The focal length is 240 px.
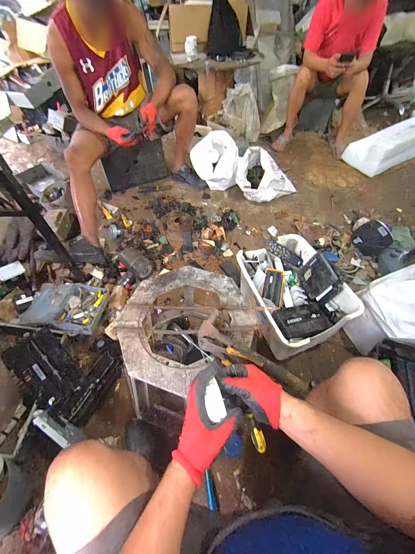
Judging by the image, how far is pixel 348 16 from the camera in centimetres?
133.7

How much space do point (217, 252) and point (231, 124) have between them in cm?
124.5

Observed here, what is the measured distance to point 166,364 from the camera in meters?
0.624

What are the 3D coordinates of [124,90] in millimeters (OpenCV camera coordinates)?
(-436, -985, 1253)

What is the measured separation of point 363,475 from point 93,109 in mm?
1705

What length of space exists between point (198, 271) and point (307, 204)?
3.536ft

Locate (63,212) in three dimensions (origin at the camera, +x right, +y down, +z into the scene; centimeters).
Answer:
(-77.2, -34.6, 127.1)

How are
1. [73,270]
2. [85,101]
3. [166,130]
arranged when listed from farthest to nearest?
1. [166,130]
2. [85,101]
3. [73,270]

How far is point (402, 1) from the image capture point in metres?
1.644

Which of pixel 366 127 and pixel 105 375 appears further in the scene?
pixel 366 127

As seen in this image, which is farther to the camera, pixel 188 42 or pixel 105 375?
pixel 188 42

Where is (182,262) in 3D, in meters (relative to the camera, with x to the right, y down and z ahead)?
(-0.133, -0.077, 1.285)

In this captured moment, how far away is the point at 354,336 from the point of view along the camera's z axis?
990 millimetres

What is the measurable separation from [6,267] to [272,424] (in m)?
1.240

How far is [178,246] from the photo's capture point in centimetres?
131.6

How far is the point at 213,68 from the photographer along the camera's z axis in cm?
171.2

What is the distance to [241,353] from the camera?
1.989 ft

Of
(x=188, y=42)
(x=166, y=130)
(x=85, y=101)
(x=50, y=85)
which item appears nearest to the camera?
(x=85, y=101)

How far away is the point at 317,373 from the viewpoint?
3.126ft

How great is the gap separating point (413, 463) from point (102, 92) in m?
1.720

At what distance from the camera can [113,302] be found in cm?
107.0

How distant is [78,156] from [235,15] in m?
1.569
